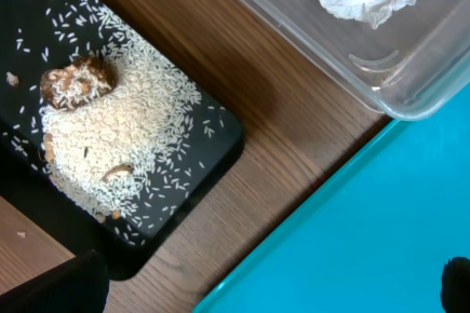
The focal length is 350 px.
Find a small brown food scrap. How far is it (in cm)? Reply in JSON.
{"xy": [75, 84], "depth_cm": 28.4}
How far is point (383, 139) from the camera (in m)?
0.299
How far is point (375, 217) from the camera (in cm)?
31.4
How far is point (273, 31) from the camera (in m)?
0.292
